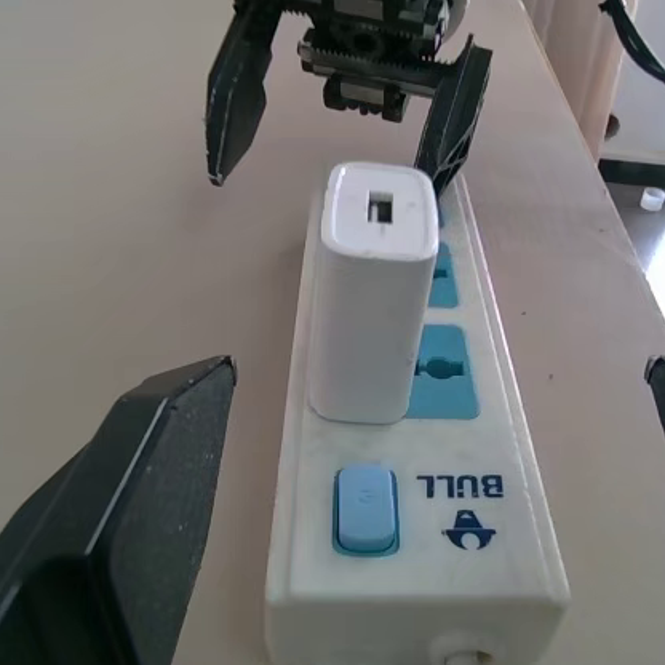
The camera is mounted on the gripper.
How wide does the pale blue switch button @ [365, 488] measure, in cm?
1.2 cm
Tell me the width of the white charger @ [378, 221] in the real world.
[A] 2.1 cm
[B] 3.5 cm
[A] 2.1 cm
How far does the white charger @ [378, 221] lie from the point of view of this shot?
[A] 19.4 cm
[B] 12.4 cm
[B] 12.4 cm
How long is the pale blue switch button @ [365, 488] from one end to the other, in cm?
1.8 cm
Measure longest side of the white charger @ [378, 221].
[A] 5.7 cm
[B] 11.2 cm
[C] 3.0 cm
[A] 5.7 cm
